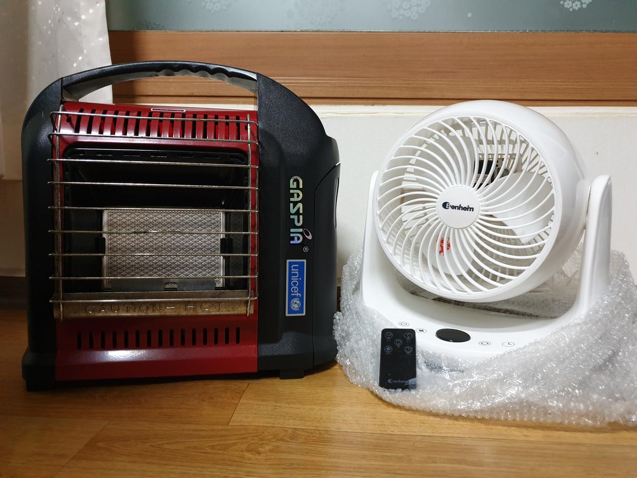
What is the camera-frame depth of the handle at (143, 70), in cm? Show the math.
Edge pixels: (60, 82), (256, 75)
Actual span across the line of sight ~ 23.7 cm
Span in pixels = sqrt((256 - 60)**2 + (82 - 75)**2) = 196 px
Focal length ~ 480 px
Depth = focal length * actual span / span in pixels = 480 * 23.7 / 196 = 58.0 cm
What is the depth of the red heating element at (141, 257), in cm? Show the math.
Edge pixels: (152, 106), (152, 377)
Actual span across the line of sight ~ 30.0 cm
Span in pixels = 377 - 106 = 271 px
Depth = focal length * actual span / span in pixels = 480 * 30.0 / 271 = 53.1 cm
